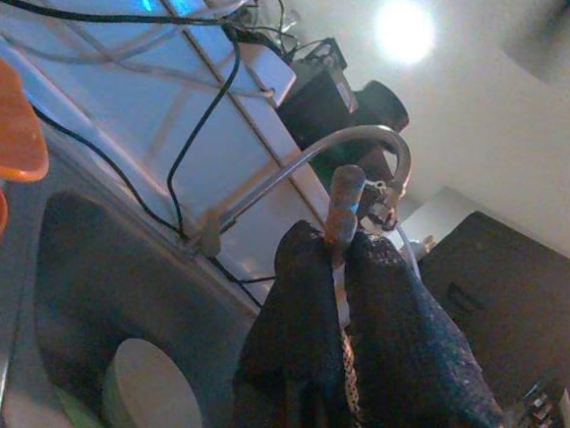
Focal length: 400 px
Question: Between point (x=168, y=206) and the pale bowl located at (x=153, y=402), which is at greater depth? Tell me briefly.
Answer: Point (x=168, y=206), I'd say.

Question: I want to know how far point (x=192, y=286) is from the camera. (in inches) Tell me briefly.
Answer: Roughly 22.0 inches from the viewpoint.

Question: Of point (x=292, y=161) and point (x=74, y=140), which is a longer way from the camera? Tell me briefly.
Answer: Probably point (x=292, y=161).

Question: Need to know the nearer one: point (x=114, y=376) or point (x=145, y=145). Tell me briefly.
Answer: Point (x=114, y=376), I think.

Question: Find the depth of point (x=189, y=15). (in inches) Tell me briefly.
Answer: Point (x=189, y=15) sits about 17.9 inches away.

